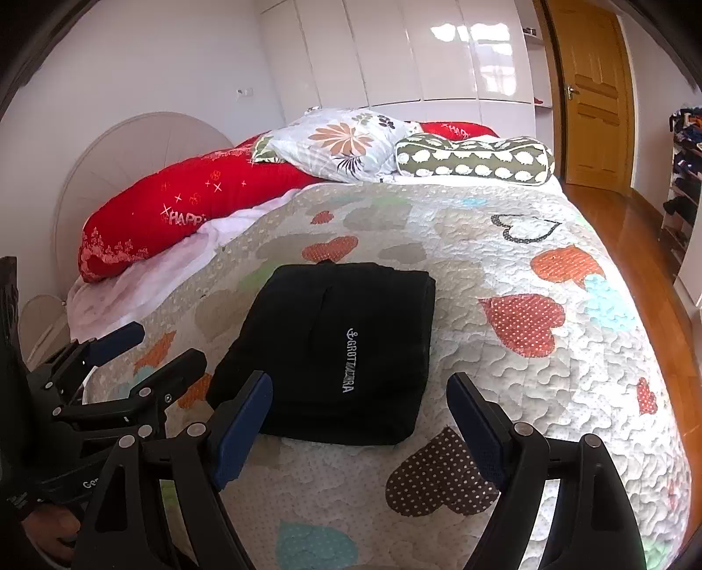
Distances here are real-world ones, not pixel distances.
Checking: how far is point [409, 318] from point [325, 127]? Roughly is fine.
It comes to 71cm.
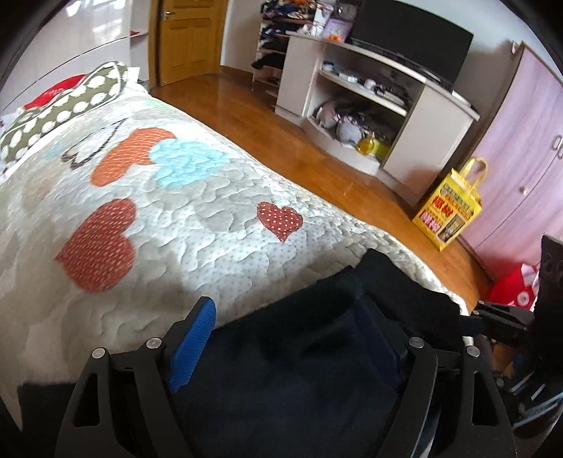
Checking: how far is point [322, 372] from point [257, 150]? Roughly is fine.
It comes to 125cm.
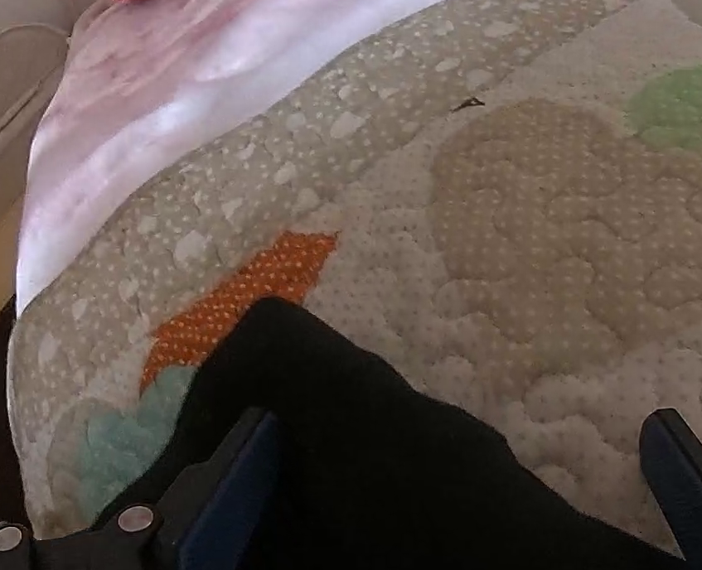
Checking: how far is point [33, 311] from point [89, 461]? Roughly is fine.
It comes to 11cm.
